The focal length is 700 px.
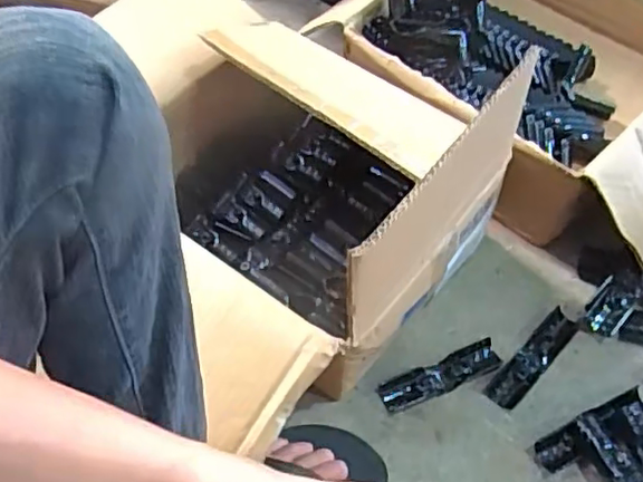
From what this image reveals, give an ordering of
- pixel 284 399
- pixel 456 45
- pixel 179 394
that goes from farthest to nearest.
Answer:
pixel 456 45 → pixel 284 399 → pixel 179 394

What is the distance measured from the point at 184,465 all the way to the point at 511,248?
1.782ft

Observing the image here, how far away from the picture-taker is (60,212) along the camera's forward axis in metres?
0.358

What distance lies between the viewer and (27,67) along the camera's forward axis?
0.330 m

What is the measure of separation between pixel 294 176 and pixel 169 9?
234 mm

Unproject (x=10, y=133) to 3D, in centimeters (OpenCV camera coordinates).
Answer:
(-15.0, -5.2, 33.0)

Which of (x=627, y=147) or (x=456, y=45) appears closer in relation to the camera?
(x=627, y=147)

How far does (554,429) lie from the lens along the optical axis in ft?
2.211

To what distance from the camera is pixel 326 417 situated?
683 millimetres

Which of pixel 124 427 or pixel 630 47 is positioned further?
pixel 630 47

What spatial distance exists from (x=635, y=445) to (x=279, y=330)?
1.131ft

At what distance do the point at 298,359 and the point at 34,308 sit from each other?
0.256m

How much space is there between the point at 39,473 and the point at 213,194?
0.498m

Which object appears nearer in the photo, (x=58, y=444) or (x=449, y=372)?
(x=58, y=444)

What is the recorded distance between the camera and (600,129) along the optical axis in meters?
0.789

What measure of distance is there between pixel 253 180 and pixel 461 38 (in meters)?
0.283

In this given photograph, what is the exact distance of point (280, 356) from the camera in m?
0.587

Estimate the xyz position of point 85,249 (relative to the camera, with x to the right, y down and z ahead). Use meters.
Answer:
(-0.129, 0.005, 0.376)

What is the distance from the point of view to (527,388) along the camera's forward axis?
2.288ft

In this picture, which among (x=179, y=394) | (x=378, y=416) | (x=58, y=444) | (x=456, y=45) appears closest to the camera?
(x=58, y=444)

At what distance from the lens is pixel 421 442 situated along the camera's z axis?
670mm

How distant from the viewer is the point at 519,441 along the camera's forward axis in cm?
66.9

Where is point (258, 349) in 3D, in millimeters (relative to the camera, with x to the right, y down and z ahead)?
(-54, 92, 588)
